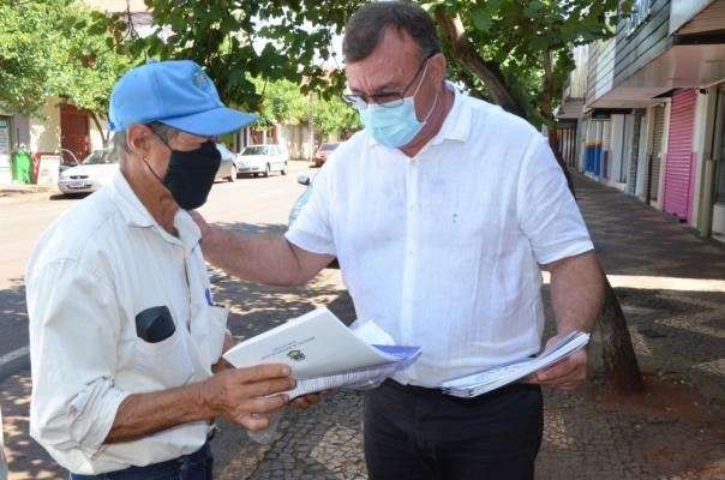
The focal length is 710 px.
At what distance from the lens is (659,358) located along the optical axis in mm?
6012

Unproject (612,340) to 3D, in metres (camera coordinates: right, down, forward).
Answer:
(1.79, 0.72, 5.08)

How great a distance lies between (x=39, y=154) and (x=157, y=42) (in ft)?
78.0

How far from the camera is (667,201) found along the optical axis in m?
18.1

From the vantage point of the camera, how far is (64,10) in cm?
1973

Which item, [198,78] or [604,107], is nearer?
[198,78]

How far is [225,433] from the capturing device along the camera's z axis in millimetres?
4602

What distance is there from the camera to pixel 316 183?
2.55m

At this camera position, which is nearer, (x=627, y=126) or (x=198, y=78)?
(x=198, y=78)

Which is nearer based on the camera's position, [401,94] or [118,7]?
[401,94]

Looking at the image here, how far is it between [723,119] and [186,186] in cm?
1408

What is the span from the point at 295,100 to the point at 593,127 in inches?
777

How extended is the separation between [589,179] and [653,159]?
13.3m

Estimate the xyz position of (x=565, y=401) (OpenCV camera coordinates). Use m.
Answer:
(1.43, 1.13, 5.00)

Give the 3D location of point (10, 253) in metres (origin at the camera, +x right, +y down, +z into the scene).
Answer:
(-5.29, 0.21, 10.68)

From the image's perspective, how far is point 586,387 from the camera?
5.20 meters

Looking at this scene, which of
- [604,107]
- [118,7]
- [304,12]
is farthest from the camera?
[118,7]

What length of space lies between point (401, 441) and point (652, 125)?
2124 cm

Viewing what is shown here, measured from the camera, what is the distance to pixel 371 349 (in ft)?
5.90

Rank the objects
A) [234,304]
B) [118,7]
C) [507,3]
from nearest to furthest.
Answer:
[507,3] < [234,304] < [118,7]

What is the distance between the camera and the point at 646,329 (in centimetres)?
702

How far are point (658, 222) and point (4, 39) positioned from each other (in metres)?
16.0

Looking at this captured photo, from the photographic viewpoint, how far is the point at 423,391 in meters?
2.30
